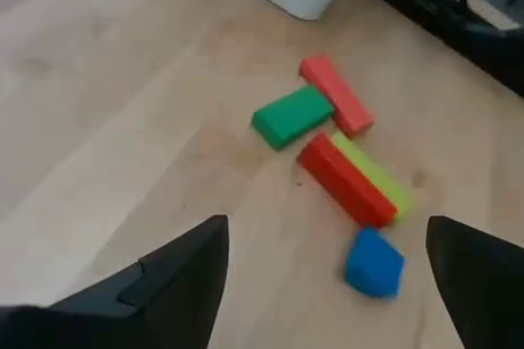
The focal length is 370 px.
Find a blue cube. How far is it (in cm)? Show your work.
Position in the image: (372, 264)
Endpoints: (367, 296), (380, 232)
Span in the image = √((380 − 367)² + (296 − 232)²) = 65 px
Real span ≈ 4.2 cm
Depth = focal length × real span ÷ span in the image = 370 × 4.2 ÷ 65 = 23.9 cm
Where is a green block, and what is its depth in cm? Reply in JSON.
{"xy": [290, 117], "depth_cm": 26.6}
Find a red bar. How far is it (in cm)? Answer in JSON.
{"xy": [344, 180], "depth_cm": 24.8}
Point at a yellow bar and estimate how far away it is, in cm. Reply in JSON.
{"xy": [378, 177], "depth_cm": 26.5}
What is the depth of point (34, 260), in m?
0.17
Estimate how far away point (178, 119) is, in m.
0.24
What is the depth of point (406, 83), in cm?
36.3
